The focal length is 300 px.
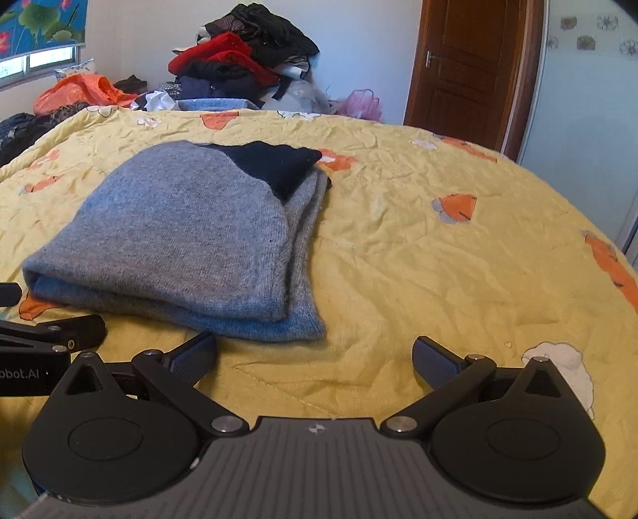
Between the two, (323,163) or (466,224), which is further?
(323,163)

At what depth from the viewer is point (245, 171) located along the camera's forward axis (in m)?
0.248

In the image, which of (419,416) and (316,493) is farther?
(419,416)

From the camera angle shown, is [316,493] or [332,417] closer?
[316,493]

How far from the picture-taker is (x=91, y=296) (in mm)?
142

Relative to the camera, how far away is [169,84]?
1.387m

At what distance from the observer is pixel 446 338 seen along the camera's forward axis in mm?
160

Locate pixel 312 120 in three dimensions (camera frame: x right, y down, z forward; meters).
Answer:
(-0.006, -0.310, 0.579)

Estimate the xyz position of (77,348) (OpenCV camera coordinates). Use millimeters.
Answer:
(-123, 42, 112)

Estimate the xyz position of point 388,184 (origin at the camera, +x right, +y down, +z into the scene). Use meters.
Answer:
(0.088, -0.098, 0.340)

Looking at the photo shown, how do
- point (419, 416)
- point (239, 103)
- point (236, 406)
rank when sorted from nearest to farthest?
point (419, 416), point (236, 406), point (239, 103)

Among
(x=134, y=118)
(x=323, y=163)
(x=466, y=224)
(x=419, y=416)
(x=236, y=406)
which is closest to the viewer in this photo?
(x=419, y=416)

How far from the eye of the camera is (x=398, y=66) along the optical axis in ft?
5.957

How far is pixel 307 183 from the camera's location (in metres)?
0.255

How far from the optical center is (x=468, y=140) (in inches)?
79.99

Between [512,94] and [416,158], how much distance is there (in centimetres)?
226.2

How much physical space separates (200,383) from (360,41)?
7.858 feet

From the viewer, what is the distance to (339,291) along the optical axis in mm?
184

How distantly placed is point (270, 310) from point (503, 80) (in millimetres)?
2644

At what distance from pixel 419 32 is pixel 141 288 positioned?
2.455 meters

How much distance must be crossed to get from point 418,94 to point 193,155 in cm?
222.2

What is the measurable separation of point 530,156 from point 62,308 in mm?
1512

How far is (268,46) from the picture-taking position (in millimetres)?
1484
